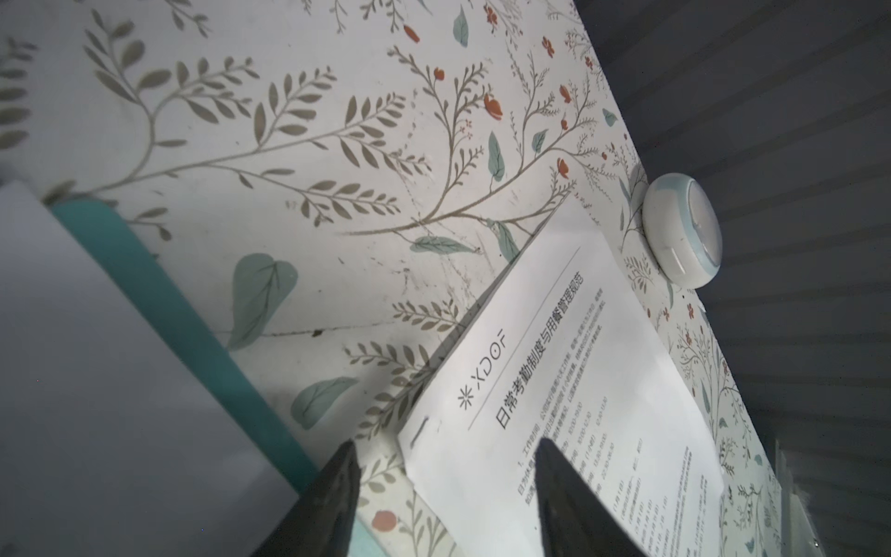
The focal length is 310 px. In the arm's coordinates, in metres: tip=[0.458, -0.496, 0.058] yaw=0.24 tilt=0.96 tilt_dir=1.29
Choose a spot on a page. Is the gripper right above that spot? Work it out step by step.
Page: at (558, 368)
Going straight down, the gripper lands at: (392, 445)
Offset right in the image ≈ 0.108 m
Offset up in the image ≈ 0.030 m
Image right, in the arm's axes = (cos(yaw), sin(yaw)) = (cos(0.24), sin(0.24)) = (0.971, 0.238)
Image up, in the arm's axes = (-sin(yaw), cos(yaw)) = (-0.238, 0.971)
Move = offset right × image right + offset up × image up = 0.108 × (0.971, 0.238) + 0.030 × (-0.238, 0.971) = (0.098, 0.055) m
Target = tip + move = (0.458, -0.496) + (0.098, 0.055) = (0.556, -0.441) m
Length of the move = √(0.098² + 0.055²) = 0.112 m
Lined up (within 0.02 m)? 0.112 ≥ 0.02, so no
